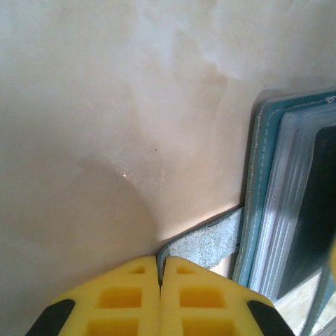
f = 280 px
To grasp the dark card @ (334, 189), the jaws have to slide right.
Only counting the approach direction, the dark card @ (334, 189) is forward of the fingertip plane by 0.043 m.
